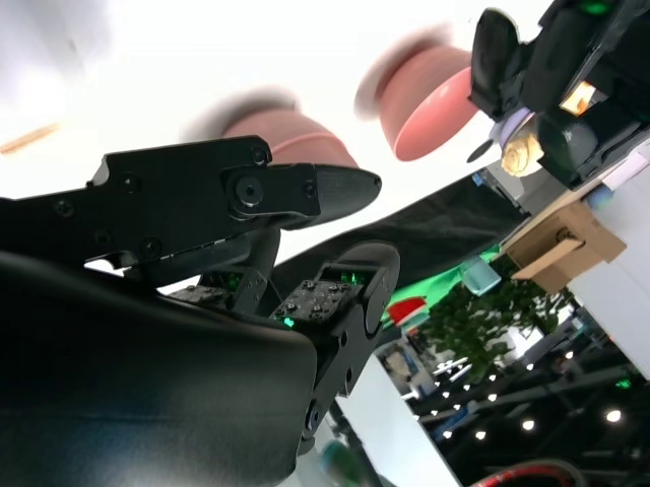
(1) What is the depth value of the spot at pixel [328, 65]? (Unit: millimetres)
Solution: About 319 mm
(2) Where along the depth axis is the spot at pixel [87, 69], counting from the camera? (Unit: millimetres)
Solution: About 214 mm
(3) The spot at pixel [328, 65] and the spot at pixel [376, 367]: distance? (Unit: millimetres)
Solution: About 1693 mm
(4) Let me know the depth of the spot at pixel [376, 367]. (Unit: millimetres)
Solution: About 1843 mm
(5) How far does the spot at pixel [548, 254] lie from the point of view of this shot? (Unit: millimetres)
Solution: About 1559 mm
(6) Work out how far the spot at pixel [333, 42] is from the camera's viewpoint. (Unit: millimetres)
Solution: About 301 mm
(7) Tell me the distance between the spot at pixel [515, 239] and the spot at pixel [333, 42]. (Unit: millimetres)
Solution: About 1571 mm
